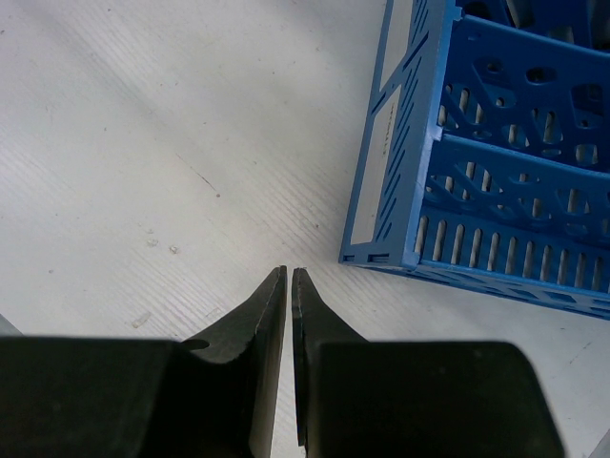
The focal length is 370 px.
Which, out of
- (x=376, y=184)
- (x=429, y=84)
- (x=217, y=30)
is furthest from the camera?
(x=217, y=30)

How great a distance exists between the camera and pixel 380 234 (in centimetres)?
17.7

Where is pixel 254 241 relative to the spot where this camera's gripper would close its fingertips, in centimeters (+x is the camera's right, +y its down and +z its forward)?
(-3.0, -1.2, 11.3)

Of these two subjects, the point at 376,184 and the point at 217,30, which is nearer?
the point at 376,184

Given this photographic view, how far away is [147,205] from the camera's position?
10.10 inches

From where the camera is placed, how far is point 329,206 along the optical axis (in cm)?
27.0

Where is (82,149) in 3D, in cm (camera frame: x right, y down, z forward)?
(-15.3, -5.9, 25.4)

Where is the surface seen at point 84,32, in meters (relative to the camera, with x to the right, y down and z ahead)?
(-0.155, -0.141, 0.259)

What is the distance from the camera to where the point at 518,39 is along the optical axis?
0.515 feet

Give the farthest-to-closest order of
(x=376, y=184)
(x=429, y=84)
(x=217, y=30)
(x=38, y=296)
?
(x=217, y=30)
(x=38, y=296)
(x=376, y=184)
(x=429, y=84)

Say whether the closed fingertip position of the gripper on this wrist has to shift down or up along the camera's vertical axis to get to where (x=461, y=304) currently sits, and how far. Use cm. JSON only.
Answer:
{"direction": "down", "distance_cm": 3.5}

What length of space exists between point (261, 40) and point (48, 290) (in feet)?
0.751

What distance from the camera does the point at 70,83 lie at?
256mm

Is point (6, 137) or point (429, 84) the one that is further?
point (6, 137)

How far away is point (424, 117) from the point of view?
151 millimetres

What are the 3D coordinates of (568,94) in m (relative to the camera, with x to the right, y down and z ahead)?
(0.135, -0.072, 0.189)

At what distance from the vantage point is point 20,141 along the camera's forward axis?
0.250 metres

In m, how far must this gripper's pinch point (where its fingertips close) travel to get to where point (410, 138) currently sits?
0.080

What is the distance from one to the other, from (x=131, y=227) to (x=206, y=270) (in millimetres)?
59

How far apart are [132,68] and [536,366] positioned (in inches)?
14.43

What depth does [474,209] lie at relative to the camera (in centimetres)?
25.4

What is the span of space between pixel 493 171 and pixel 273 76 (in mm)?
172

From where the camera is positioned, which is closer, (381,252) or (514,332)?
(381,252)

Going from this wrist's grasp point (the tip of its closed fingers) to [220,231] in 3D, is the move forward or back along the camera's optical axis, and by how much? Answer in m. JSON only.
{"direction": "forward", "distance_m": 0.111}

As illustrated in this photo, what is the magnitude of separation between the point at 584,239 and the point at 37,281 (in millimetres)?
378

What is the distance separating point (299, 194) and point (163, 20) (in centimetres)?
15.8

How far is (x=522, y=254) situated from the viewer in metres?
0.276
